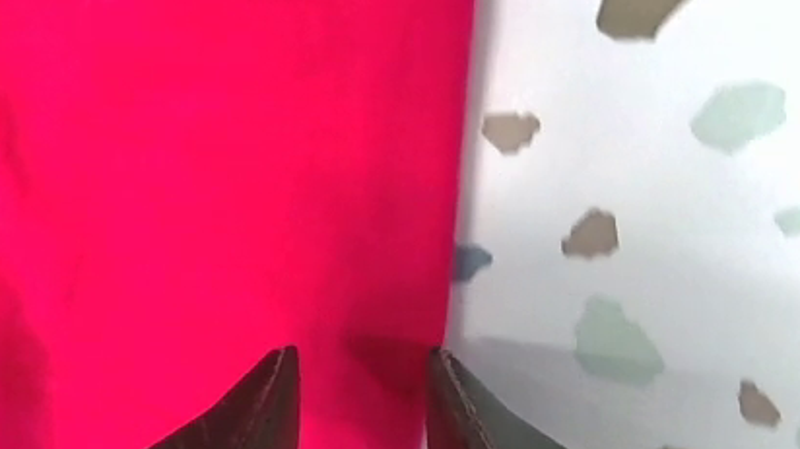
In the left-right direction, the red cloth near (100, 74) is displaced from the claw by 5 cm to the left.
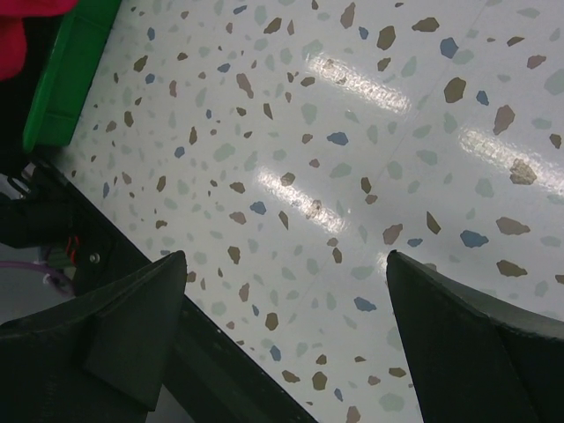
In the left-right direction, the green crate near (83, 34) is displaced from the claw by 24 cm to the left.
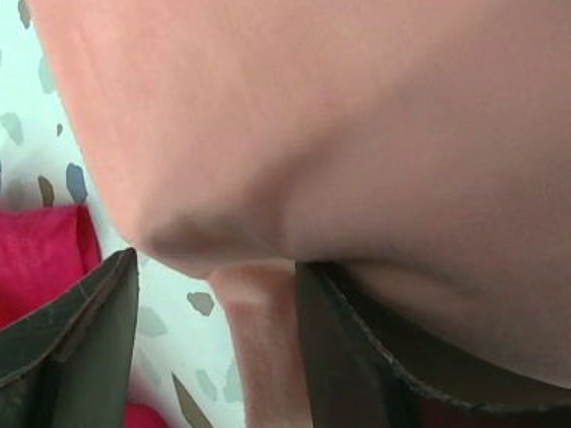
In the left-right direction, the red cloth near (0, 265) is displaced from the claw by 8 cm to the left.
